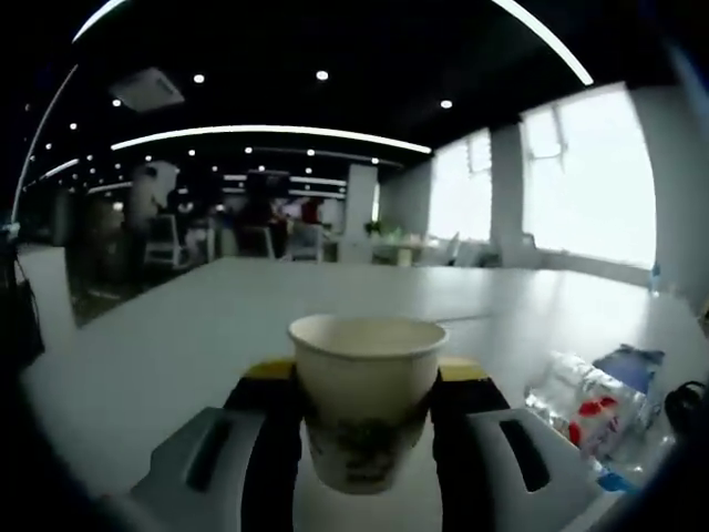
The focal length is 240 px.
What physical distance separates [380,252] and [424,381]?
14.077ft

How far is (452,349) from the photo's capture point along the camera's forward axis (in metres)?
0.271

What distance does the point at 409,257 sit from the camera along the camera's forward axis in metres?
3.670

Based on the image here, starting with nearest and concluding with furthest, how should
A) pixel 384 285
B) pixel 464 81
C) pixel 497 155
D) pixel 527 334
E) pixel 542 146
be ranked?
1. pixel 527 334
2. pixel 384 285
3. pixel 542 146
4. pixel 464 81
5. pixel 497 155

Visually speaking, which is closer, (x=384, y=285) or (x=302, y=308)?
(x=302, y=308)

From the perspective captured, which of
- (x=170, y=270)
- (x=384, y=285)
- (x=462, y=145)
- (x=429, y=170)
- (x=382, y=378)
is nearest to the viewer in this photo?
(x=382, y=378)

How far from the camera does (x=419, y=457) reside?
0.359 ft

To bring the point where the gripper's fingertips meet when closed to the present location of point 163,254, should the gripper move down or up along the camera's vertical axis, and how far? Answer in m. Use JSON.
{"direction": "up", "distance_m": 0.105}

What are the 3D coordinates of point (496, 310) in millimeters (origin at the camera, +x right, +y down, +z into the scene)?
(280, 108, 433)

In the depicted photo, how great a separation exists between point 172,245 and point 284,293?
86.31 inches

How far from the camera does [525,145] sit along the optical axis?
2225 mm

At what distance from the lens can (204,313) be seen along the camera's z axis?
29.9 centimetres

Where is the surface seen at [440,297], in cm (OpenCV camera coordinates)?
(17.8, 8.8, 52.7)

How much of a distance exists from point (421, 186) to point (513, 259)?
387.5 centimetres

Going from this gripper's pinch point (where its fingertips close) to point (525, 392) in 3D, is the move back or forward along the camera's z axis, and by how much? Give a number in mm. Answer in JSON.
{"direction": "forward", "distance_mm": 23}

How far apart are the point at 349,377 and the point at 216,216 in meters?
3.778

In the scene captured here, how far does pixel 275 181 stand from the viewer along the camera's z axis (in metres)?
2.828

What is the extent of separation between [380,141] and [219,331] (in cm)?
421.3

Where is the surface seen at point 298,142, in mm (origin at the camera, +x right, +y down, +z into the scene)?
(-1411, -2516, 4475)

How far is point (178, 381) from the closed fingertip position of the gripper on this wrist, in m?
0.174

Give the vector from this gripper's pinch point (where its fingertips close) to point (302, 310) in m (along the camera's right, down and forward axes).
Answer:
(-0.100, 0.035, 0.255)

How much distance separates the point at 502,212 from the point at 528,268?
171.1 centimetres

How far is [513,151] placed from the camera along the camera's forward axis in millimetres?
2430

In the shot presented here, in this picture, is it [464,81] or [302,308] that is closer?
[302,308]

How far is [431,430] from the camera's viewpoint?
13.5 cm

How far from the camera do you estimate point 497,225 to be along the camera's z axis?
9.206 ft

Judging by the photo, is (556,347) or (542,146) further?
(542,146)
